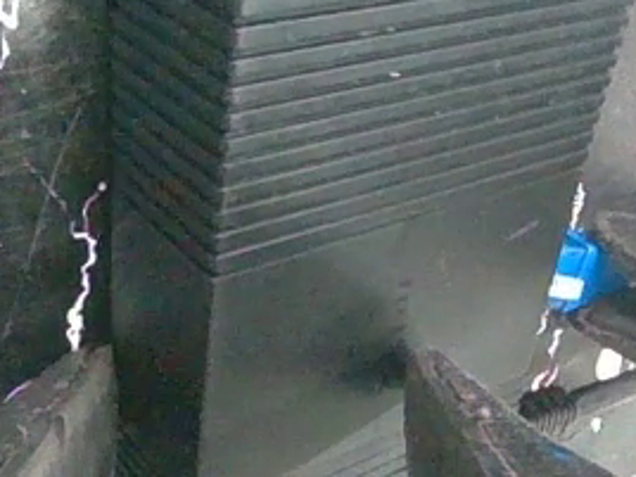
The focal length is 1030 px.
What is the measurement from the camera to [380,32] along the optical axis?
114 millimetres

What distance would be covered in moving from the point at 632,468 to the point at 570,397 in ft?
0.22

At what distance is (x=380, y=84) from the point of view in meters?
0.12

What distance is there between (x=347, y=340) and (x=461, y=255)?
0.81 inches

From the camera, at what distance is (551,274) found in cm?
16.1

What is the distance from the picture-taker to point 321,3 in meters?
0.11

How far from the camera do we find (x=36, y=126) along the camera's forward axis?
4.86 inches

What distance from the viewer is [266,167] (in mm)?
113

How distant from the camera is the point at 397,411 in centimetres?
15.4

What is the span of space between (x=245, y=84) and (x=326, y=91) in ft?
0.04

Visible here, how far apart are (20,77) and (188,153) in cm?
2.3

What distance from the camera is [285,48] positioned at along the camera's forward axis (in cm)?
10.7

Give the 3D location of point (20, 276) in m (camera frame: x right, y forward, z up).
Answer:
(-0.039, 0.133, -0.005)

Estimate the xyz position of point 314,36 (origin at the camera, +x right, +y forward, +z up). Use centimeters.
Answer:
(-0.1, 10.8, 2.1)

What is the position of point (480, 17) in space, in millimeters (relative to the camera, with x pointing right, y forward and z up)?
(19, 123, 26)

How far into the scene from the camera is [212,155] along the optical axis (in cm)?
11.0
